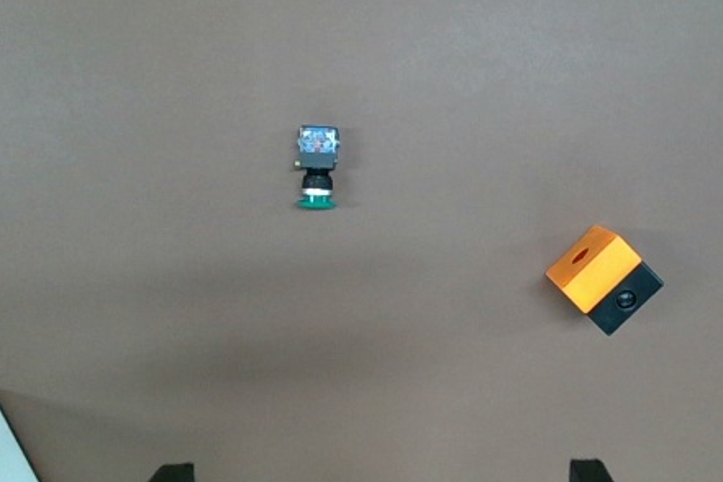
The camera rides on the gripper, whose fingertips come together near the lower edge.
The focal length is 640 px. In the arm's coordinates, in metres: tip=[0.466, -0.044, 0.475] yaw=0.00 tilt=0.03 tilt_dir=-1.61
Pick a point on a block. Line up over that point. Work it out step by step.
Block: pixel (602, 272)
Going straight down, the gripper lands at: (410, 229)
Gap right in the picture ≈ 0.175 m
Gap up in the picture ≈ -0.032 m
Picture right, in the arm's axes = (cos(yaw), sin(yaw)) = (cos(0.00), sin(0.00)) = (1.000, 0.000)
Picture up, in the arm's axes = (-sin(yaw), cos(yaw)) = (0.000, 1.000)
Move = gap right * picture right + gap up * picture up = 0.175 * (1.000, 0.000) + (-0.032) * (0.000, 1.000) = (0.175, -0.032) m
New position = tip + move = (0.466, -0.044) + (0.175, -0.032) = (0.641, -0.076) m
Distance to move = sqrt(0.175^2 + (-0.032)^2) = 0.178 m
Lined up before the move (within 0.02 m)? 0.178 >= 0.02, so no
